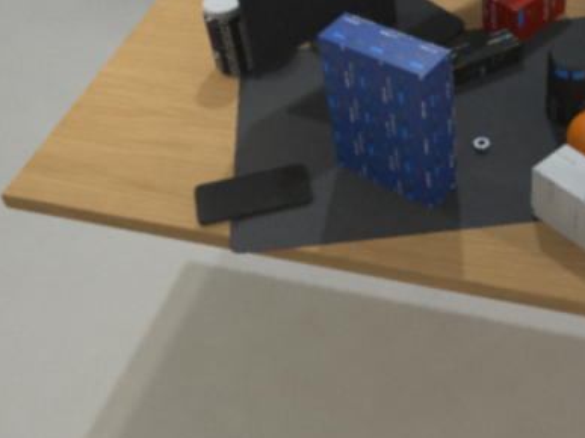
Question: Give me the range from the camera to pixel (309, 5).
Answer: Looks like 144 cm.

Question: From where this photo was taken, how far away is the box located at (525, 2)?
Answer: I'd estimate 148 cm.

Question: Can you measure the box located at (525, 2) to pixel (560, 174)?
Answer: Roughly 40 cm.

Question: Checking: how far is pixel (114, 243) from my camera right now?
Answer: Its depth is about 236 cm.

